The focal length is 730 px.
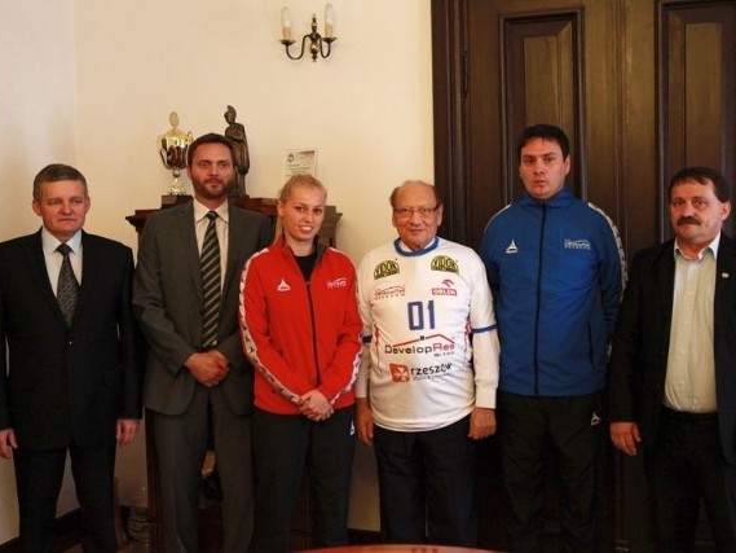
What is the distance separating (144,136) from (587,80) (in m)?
1.94

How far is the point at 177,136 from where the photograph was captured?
10.1 ft

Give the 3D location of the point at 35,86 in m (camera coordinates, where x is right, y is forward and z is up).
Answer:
(-1.44, 3.20, 0.83)

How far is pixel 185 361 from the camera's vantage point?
7.91 feet

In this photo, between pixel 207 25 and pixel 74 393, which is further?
pixel 207 25

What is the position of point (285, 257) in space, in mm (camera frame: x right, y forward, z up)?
(-267, 2356, 63)

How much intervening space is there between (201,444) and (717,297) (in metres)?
1.72

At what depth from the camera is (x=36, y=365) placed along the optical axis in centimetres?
243

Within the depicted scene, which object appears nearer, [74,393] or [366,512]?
[74,393]

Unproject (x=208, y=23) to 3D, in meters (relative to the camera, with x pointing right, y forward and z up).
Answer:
(-0.69, 3.17, 1.09)

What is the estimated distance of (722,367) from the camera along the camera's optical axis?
6.72ft

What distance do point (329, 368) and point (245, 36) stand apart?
159 centimetres

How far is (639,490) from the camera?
107 inches

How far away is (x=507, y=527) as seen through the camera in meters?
2.43

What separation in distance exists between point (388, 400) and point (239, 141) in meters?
1.29

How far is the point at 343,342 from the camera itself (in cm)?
236

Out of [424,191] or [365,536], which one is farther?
[365,536]

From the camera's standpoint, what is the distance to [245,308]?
2330mm

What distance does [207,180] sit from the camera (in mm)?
2533

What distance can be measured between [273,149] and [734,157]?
70.8 inches

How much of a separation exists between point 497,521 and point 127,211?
2120 millimetres
